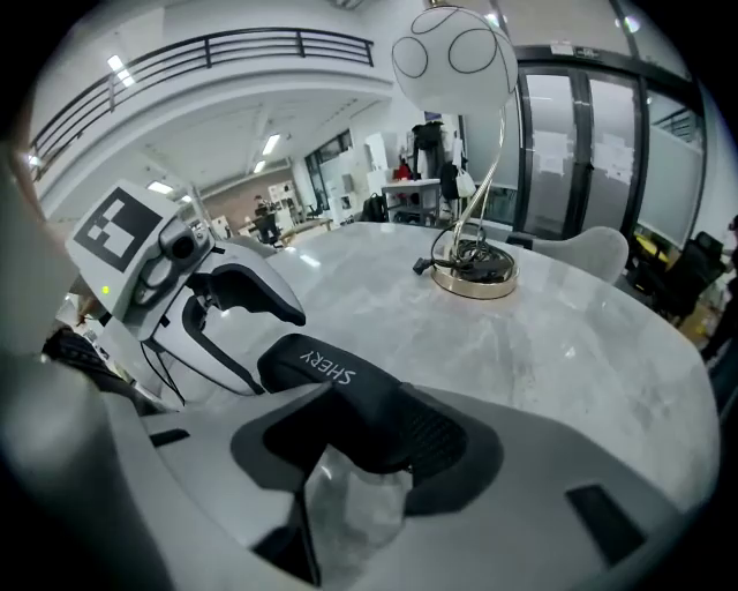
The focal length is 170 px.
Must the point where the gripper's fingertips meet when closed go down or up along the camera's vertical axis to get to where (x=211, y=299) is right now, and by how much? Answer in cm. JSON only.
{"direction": "up", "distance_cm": 5.3}

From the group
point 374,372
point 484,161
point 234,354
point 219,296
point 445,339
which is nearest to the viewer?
point 374,372

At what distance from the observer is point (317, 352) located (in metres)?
0.121

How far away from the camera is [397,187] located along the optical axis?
6.299 feet

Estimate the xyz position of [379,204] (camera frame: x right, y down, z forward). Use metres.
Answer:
(0.152, -1.217, 2.065)

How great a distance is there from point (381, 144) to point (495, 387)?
3.459 m

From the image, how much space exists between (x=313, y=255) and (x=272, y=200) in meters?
5.337

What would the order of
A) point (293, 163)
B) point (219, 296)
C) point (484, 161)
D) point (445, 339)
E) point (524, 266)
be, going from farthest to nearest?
point (293, 163) → point (484, 161) → point (524, 266) → point (445, 339) → point (219, 296)

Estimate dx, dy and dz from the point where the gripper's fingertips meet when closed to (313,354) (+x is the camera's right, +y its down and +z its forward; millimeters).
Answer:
(-33, -13, 13)

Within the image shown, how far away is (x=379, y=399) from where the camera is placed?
0.326 ft

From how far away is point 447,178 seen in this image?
1943 mm

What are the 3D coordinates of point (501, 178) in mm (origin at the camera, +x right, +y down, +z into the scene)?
(1908, -1746, 1833)

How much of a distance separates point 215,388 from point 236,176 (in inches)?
226.28

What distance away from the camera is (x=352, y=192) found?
130.44 inches

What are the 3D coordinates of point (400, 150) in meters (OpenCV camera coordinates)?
(0.531, -2.431, 2.300)

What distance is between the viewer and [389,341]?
7.82 inches

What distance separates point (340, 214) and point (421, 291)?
15.170 ft

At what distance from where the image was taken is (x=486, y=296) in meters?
0.214

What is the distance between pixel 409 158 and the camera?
7.234 ft

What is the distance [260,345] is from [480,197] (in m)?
0.370

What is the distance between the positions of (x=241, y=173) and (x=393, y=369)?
5888 millimetres

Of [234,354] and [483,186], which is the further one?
[234,354]

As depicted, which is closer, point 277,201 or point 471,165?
point 471,165

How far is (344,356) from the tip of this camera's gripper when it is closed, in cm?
2.0

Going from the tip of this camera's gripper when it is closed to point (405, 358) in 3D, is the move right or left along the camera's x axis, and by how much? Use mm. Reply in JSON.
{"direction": "right", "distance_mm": 46}

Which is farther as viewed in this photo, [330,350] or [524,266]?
[524,266]

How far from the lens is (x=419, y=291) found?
26.0cm
